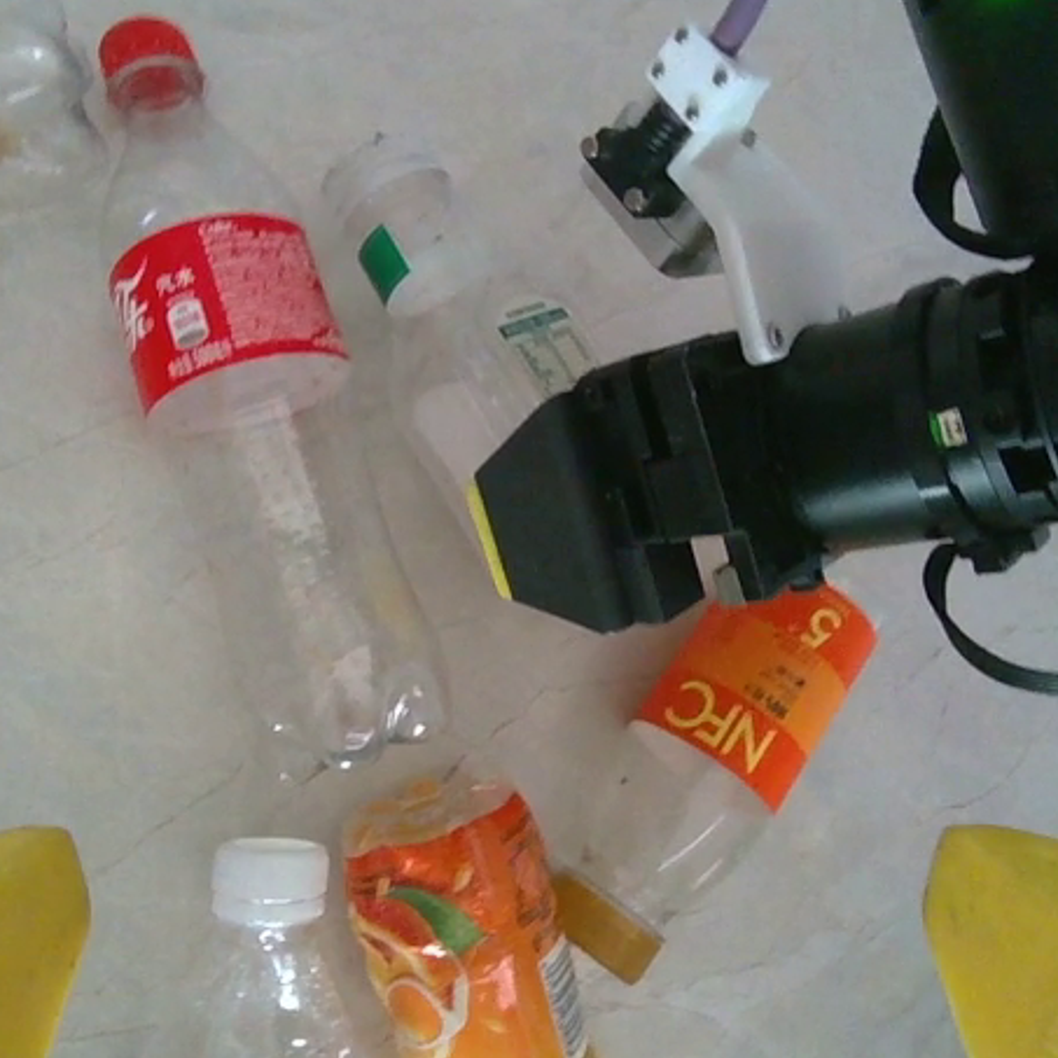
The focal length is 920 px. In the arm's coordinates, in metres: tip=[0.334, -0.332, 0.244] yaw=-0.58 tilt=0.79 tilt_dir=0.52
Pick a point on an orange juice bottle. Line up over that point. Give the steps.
Orange juice bottle: at (468, 933)
Spot straight below the gripper: (211, 790)
Offset right in the image ≈ 0.062 m
Offset up in the image ≈ -0.037 m
Image right, in the arm's axes = (cos(yaw), sin(yaw)) = (cos(-0.58), sin(-0.58)) = (0.836, -0.548)
Image up, in the arm's axes = (-sin(yaw), cos(yaw)) = (0.548, 0.836)
Move = offset right * image right + offset up * image up = 0.062 * (0.836, -0.548) + (-0.037) * (0.548, 0.836) = (0.032, -0.065) m
Target = tip + move = (0.334, -0.332) + (0.032, -0.065) = (0.366, -0.397) m
Length of the move = sqrt(0.032^2 + (-0.065)^2) = 0.072 m
Lined up to begin with (within 0.02 m)? 0.072 >= 0.02, so no
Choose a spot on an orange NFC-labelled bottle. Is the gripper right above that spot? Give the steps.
Orange NFC-labelled bottle: at (757, 701)
Spot straight below the gripper: (211, 790)
Offset right in the image ≈ 0.165 m
Offset up in the image ≈ 0.027 m
Image right, in the arm's axes = (cos(yaw), sin(yaw)) = (cos(-0.58), sin(-0.58)) = (0.836, -0.548)
Image up, in the arm's axes = (-sin(yaw), cos(yaw)) = (0.548, 0.836)
Move = offset right * image right + offset up * image up = 0.165 * (0.836, -0.548) + 0.027 * (0.548, 0.836) = (0.153, -0.068) m
Target = tip + move = (0.334, -0.332) + (0.153, -0.068) = (0.487, -0.400) m
Length of the move = sqrt(0.153^2 + (-0.068)^2) = 0.167 m
Lined up (within 0.02 m)? 0.167 >= 0.02, so no
